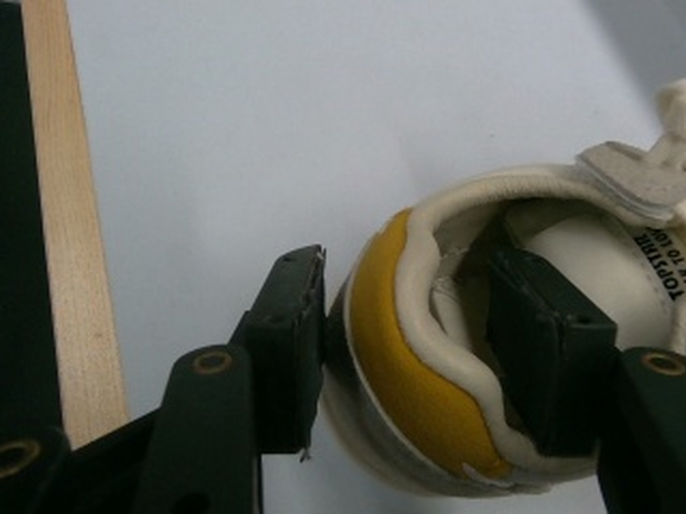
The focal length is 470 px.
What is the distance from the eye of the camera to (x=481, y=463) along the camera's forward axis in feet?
0.244

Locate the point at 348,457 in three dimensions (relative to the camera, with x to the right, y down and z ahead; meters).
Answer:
(0.002, 0.054, 0.125)

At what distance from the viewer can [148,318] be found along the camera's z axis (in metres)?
0.139

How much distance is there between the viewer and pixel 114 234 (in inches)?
5.84

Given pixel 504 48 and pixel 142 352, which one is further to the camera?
pixel 504 48

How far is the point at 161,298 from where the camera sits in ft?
0.463

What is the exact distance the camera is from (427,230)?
0.297ft

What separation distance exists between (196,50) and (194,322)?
101 mm

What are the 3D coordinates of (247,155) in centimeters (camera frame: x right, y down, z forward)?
(-3.2, -3.4, 15.8)

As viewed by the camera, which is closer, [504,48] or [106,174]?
[106,174]

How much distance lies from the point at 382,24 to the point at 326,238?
0.091 metres

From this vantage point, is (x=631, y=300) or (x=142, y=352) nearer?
(x=631, y=300)

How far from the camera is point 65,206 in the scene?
6.62 inches

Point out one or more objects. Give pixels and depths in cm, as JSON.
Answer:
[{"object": "shoe", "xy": [404, 343], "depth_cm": 7.9}]

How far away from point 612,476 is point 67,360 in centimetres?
15.1

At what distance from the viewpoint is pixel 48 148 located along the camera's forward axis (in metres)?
0.176

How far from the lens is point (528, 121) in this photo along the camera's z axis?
164 millimetres

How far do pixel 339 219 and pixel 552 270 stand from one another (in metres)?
0.079
